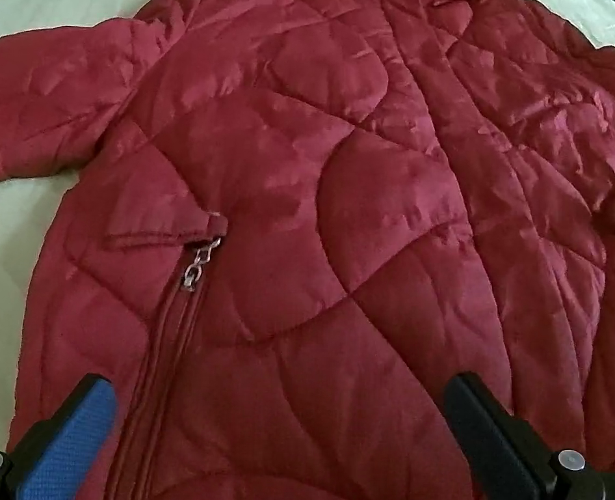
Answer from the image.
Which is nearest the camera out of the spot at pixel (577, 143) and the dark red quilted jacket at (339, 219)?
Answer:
It's the dark red quilted jacket at (339, 219).
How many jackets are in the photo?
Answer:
One jacket
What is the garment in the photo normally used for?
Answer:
Keeping warm
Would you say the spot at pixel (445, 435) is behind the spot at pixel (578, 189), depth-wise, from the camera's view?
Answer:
nope
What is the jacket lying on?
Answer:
The jacket is lying on a pale, whitish surface.
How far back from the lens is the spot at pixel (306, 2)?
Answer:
The camera is 37.6 cm from the spot at pixel (306, 2).
